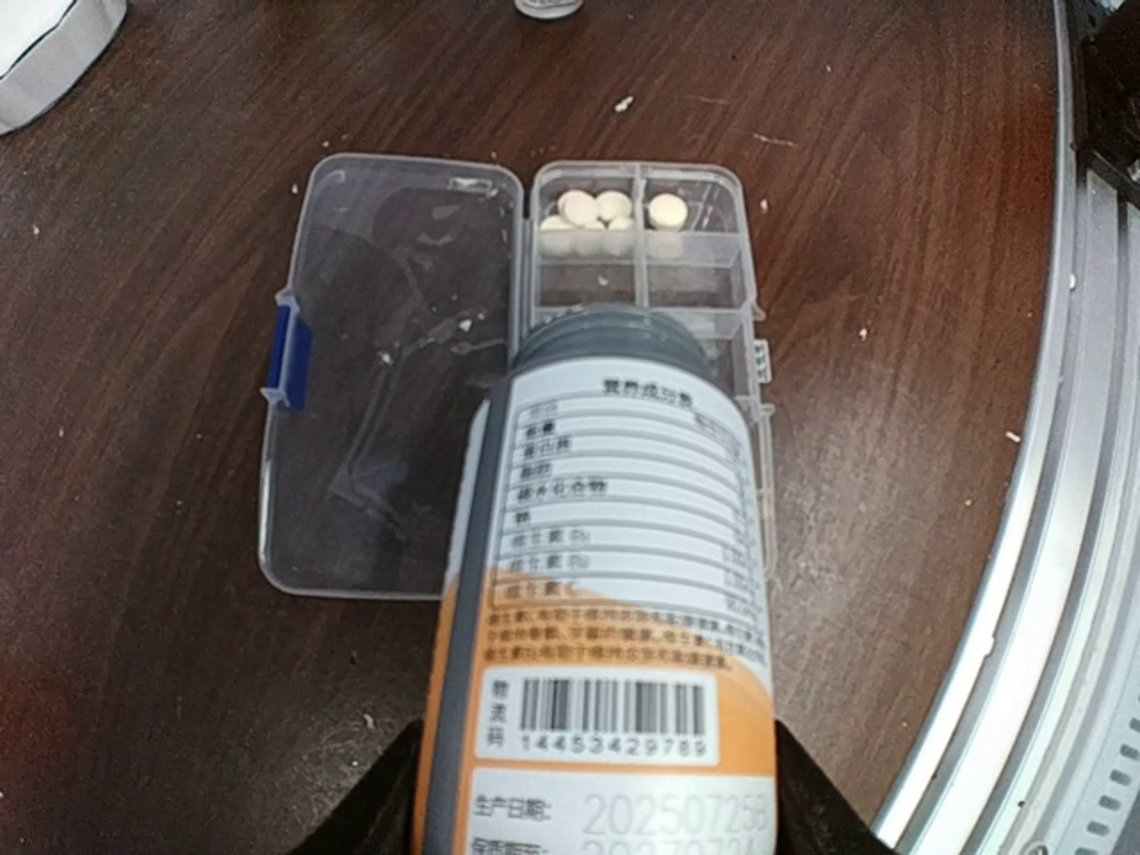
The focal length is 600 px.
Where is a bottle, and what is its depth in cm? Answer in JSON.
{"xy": [599, 722], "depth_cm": 6.0}
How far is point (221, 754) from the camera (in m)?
0.150
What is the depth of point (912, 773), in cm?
15.2
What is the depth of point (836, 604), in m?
0.163
